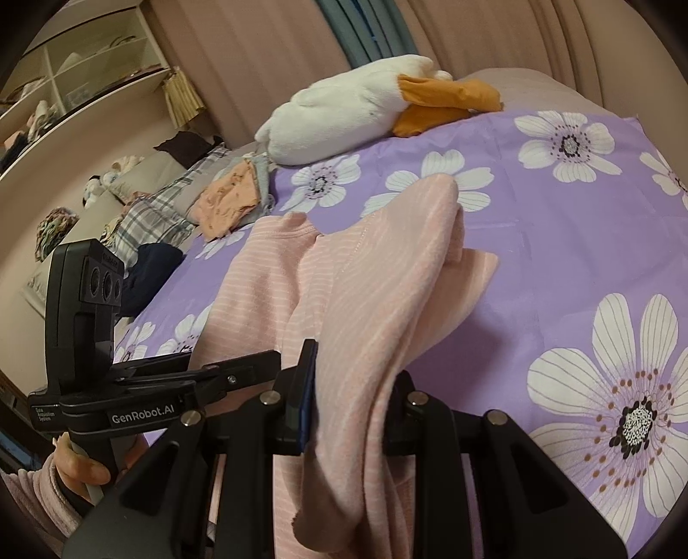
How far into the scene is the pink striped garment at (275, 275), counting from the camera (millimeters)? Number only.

181

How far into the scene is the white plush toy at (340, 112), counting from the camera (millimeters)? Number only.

511

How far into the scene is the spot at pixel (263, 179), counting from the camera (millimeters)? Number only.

699

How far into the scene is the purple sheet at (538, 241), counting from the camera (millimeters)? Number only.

252

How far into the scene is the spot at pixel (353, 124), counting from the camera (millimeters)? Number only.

520

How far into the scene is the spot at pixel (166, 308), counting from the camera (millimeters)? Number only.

575

